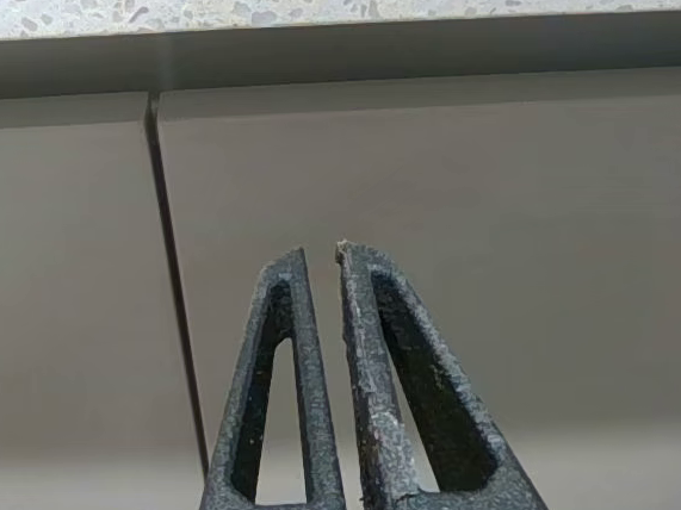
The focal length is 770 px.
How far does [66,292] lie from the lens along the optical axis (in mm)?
277

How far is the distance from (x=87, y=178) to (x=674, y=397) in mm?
257

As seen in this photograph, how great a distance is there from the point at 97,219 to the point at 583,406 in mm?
213

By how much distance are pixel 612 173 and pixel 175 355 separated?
172mm

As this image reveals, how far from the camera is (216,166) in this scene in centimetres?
24.9

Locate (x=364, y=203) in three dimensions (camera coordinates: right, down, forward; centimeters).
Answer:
(0.7, -1.8, 26.9)

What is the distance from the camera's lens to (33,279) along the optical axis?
270 millimetres

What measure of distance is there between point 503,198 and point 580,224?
32 millimetres

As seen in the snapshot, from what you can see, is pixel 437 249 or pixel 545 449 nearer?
pixel 437 249

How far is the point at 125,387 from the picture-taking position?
0.306 m

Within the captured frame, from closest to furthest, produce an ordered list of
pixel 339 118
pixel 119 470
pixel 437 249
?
1. pixel 339 118
2. pixel 437 249
3. pixel 119 470

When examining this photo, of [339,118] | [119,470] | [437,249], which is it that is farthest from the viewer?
[119,470]

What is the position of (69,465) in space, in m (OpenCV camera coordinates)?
(-0.120, 0.093, 0.326)

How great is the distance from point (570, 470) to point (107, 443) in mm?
205

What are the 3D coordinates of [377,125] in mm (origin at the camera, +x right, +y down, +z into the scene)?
(11, -40, 246)

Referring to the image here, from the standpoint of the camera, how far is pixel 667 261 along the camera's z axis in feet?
0.986

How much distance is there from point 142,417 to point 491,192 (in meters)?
0.168

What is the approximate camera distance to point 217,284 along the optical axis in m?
0.282

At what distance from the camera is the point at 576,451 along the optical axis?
34.3cm

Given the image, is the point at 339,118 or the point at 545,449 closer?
the point at 339,118

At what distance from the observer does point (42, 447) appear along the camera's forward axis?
0.319 metres

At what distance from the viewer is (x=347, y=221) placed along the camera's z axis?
274mm
